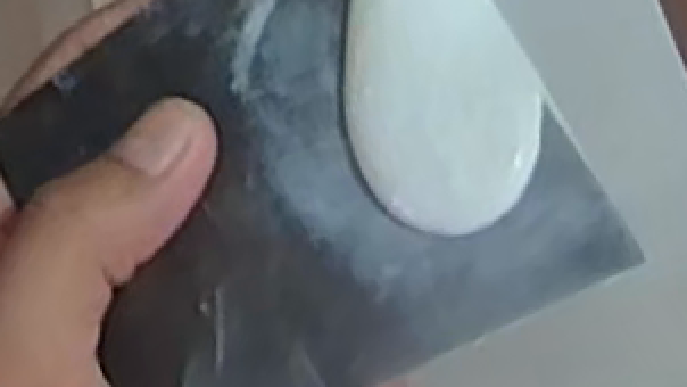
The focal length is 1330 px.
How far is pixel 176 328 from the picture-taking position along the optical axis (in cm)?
24.9

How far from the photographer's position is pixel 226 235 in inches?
9.83

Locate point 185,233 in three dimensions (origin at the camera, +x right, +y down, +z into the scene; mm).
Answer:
(-29, 7, 250)

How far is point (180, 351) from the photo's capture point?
9.79 inches

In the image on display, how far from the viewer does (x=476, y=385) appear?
99.7 centimetres

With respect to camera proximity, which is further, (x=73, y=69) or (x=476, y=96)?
(x=73, y=69)

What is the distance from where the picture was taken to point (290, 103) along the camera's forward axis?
0.250 m

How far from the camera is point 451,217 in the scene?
23.4 cm

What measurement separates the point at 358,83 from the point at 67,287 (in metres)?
0.062

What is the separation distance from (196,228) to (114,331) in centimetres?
2.4

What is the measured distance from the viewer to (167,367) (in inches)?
9.81

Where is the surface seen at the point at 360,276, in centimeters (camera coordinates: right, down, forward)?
(0.3, 1.5, 24.0)

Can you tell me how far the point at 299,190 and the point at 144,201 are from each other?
2.8cm

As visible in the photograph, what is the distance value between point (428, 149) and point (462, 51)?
0.062 ft

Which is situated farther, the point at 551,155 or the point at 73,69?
the point at 73,69

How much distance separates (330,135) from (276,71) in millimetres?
17

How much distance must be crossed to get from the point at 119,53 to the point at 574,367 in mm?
762

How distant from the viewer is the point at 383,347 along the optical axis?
235 mm

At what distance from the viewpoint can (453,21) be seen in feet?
0.784

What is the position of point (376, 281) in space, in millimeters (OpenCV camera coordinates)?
(6, 16, 238)
